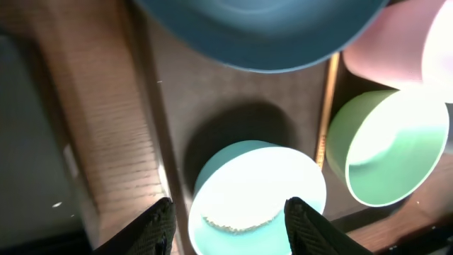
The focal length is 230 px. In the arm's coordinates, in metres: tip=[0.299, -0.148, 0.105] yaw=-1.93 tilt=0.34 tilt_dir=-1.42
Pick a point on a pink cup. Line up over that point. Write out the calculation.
Pink cup: pixel (400, 55)
Spot straight below the gripper: (187, 130)
Error right in the image ~ 0.137 m
Error up in the image ~ 0.063 m
Image right, in the arm's axes = (cos(yaw), sin(yaw)) = (cos(-1.93), sin(-1.93)) = (-0.352, -0.936)
Image up, in the arm's axes = (-sin(yaw), cos(yaw)) = (0.936, -0.352)
Move = error right * image right + error up * image up = 0.137 * (-0.352, -0.936) + 0.063 * (0.936, -0.352) = (0.011, -0.150) m
Goal = tip + move = (0.299, -0.148) + (0.011, -0.150) = (0.310, -0.298) m
Length of the move = sqrt(0.011**2 + (-0.150)**2) = 0.150 m
Lined up before moving (within 0.02 m)? 0.150 >= 0.02, so no
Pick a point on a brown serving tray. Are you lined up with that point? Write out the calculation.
Brown serving tray: pixel (216, 105)
Spot straight below the gripper: (187, 130)
Error right in the image ~ 0.026 m
Error up in the image ~ 0.020 m
Image right, in the arm's axes = (cos(yaw), sin(yaw)) = (cos(-1.93), sin(-1.93)) = (-0.352, -0.936)
Image up, in the arm's axes = (-sin(yaw), cos(yaw)) = (0.936, -0.352)
Move = error right * image right + error up * image up = 0.026 * (-0.352, -0.936) + 0.020 * (0.936, -0.352) = (0.010, -0.031) m
Goal = tip + move = (0.299, -0.148) + (0.010, -0.031) = (0.309, -0.179) m
Length of the move = sqrt(0.010**2 + (-0.031)**2) = 0.033 m
Lined up (within 0.02 m)? 0.033 >= 0.02, so no
